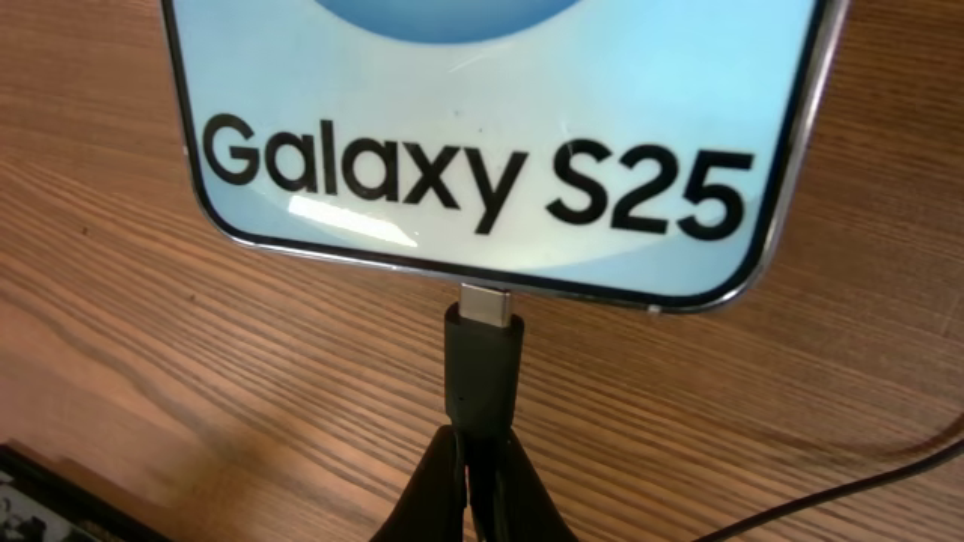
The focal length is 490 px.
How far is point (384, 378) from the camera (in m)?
0.28
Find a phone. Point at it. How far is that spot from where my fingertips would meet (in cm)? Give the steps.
Where the fingertips would meet: at (476, 449), depth ≈ 9.5 cm
Phone: at (544, 145), depth ≈ 5.2 cm
Forward = object depth - fingertip depth = 5.2 - 9.5 = -4.3 cm
Right of the fingertips ≈ 0.7 cm
Down from the fingertips ≈ -4.8 cm
Straight-line distance = sqrt(forward^2 + right^2 + down^2) = sqrt((-4.3)^2 + 0.7^2 + (-4.8)^2) = 6.5 cm
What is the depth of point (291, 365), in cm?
29.8
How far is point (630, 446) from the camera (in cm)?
24.0
